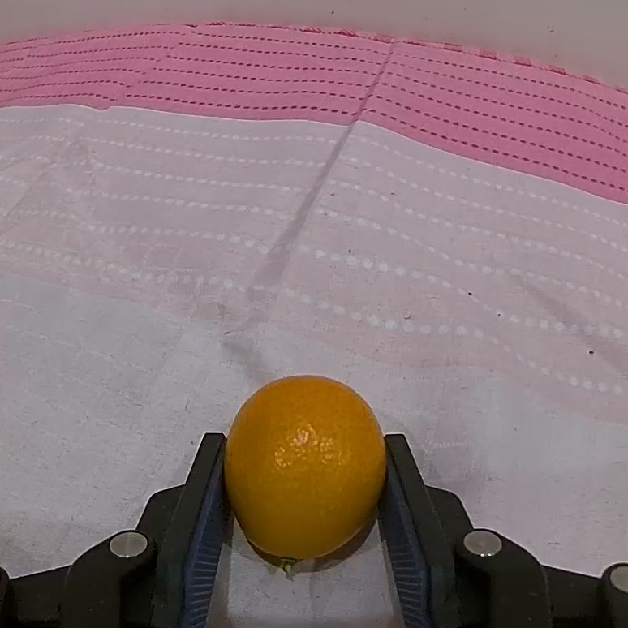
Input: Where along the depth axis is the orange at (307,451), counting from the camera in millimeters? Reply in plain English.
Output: The image puts the orange at (307,451) at a depth of 96mm.
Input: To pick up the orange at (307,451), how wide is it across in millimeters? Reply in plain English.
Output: The orange at (307,451) is roughly 34mm across.
